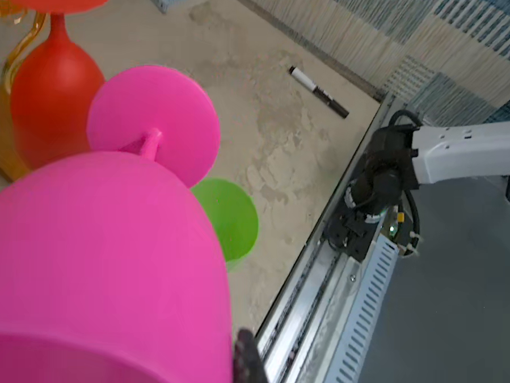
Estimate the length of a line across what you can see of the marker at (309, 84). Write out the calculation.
Real size ≈ 14.6 cm
Edge pixels: (290, 67), (346, 116)
Size in the image = √((346 - 290)² + (116 - 67)²) = 74 px
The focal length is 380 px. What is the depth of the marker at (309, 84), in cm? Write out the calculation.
Depth = focal length × real size / size in the image = 380 × 14.6 / 74 = 75.0 cm
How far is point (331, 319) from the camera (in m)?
0.513
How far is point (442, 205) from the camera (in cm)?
69.4
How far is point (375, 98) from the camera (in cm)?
84.7
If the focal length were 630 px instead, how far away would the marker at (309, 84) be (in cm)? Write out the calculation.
Depth = focal length × real size / size in the image = 630 × 14.6 / 74 = 124.3 cm
